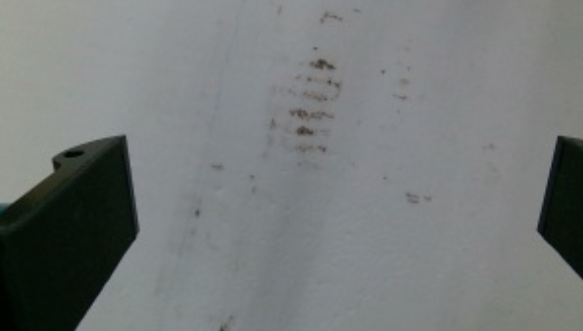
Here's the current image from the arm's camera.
(1) Compute the norm of the vector from the point at 182,266 to the point at 578,119.
1) 10.6 in 2) 18.6 in
Solution: 1) 10.6 in
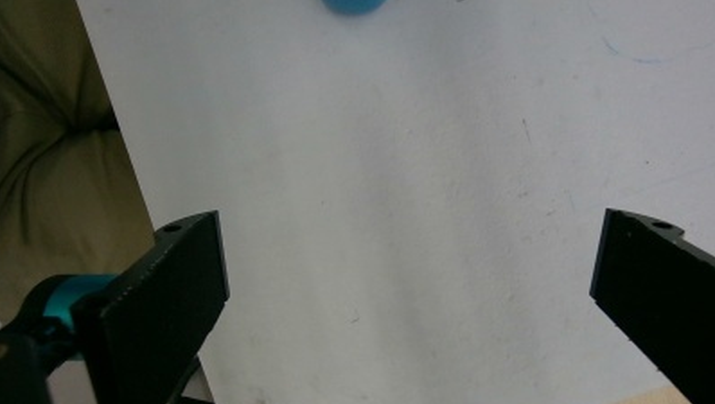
(2) Compute the norm of the vector from the point at 15,131 to the point at 349,397.
1) 14.4 in 2) 22.5 in
Solution: 1) 14.4 in
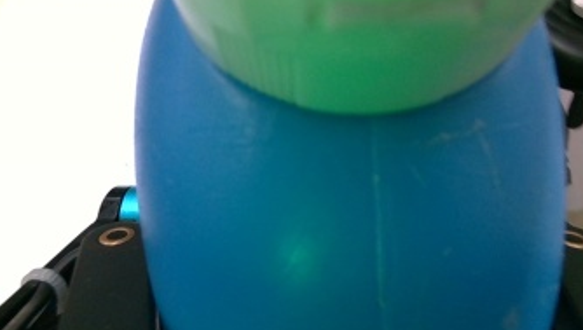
(3) Compute the norm of the vector from the point at 91,30 to the point at 41,299.
1) 8.8 in 2) 22.9 in 3) 37.1 in 4) 14.2 in
Solution: 4) 14.2 in
